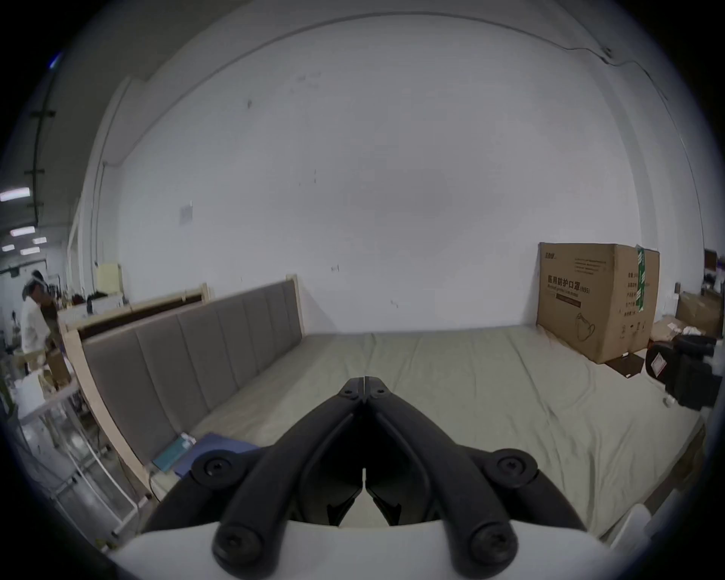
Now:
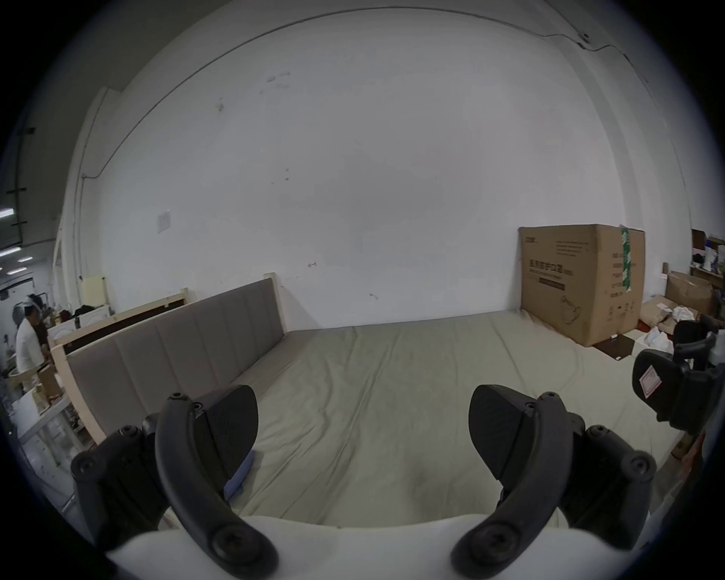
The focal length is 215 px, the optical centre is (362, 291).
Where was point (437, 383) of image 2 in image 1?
[456, 393]
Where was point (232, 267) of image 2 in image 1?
[253, 267]
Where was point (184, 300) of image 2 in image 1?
[202, 296]
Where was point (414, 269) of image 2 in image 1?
[436, 279]
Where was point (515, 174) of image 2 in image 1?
[538, 189]
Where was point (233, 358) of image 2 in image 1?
[252, 357]
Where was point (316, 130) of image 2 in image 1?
[345, 136]
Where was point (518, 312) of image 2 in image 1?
[534, 327]
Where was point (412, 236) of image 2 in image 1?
[436, 247]
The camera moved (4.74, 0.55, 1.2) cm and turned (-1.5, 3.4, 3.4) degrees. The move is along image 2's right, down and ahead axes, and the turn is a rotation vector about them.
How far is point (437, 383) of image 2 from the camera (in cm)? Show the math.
In image 1: (456, 393)
Lens distortion: too large to triangulate
Estimated depth: about 61.7 cm
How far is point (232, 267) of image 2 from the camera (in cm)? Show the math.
In image 1: (253, 267)
Lens distortion: too large to triangulate
Estimated depth: about 128.2 cm
